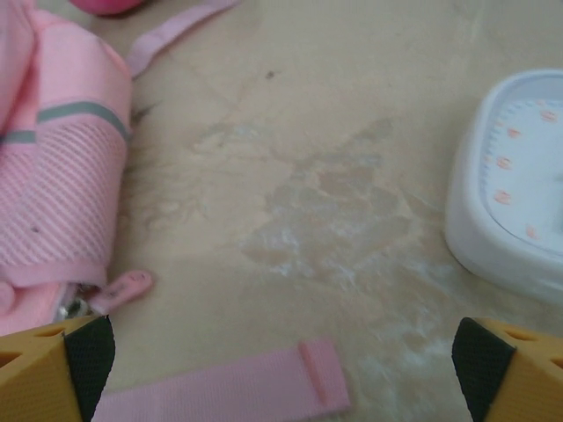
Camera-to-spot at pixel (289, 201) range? about 18.1 cm
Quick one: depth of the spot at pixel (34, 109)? about 18.8 cm
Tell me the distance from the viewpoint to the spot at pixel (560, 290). about 12.8 cm
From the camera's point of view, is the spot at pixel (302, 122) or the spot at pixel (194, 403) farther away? the spot at pixel (302, 122)
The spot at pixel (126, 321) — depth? about 15.6 cm
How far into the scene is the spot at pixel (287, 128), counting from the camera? about 21.0 cm
